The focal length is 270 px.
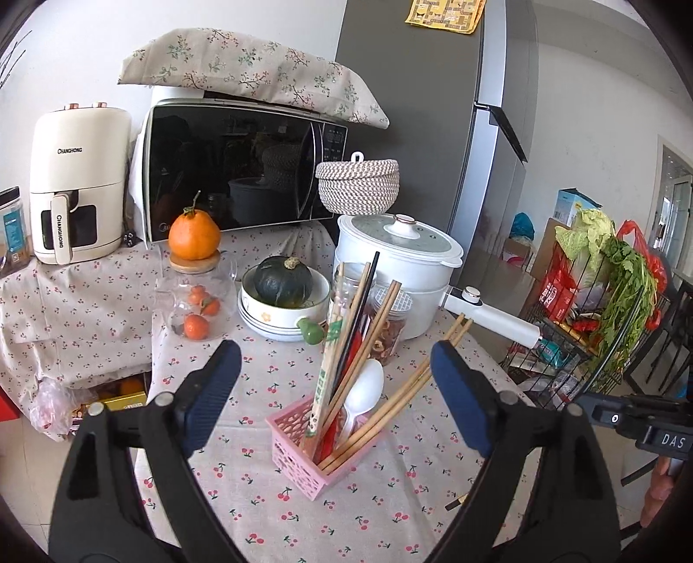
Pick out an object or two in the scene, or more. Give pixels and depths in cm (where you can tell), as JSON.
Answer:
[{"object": "pink perforated basket", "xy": [298, 438]}, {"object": "microwave", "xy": [234, 168], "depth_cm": 44.8}, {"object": "cherry-print tablecloth", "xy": [390, 498], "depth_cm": 20.8}, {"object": "white electric pot", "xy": [402, 269], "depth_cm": 38.4}, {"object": "green squash", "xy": [284, 281], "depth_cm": 40.6}, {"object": "wire rack", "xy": [597, 303]}]

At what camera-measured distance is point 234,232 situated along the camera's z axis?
1.808 ft

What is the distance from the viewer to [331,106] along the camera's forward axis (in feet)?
1.602

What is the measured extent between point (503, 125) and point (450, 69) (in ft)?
0.712

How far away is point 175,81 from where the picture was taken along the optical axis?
0.849 ft

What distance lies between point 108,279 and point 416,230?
0.613 m

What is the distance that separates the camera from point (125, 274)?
1.304 feet

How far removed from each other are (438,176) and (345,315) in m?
0.546

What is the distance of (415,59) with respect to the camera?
555 mm

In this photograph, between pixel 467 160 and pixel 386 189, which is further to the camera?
pixel 467 160

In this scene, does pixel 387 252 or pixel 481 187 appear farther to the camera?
pixel 481 187

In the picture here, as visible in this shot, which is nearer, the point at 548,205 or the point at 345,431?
the point at 345,431

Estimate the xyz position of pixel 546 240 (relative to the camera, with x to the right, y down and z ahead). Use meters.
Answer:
(0.958, -0.146, 0.920)

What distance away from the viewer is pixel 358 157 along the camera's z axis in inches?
20.49

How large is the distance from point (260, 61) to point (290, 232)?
415 mm

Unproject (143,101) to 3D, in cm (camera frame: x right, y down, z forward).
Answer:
(-50.4, -45.2, 45.4)

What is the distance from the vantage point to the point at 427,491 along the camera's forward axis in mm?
215

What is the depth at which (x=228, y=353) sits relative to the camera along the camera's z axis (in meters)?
0.095
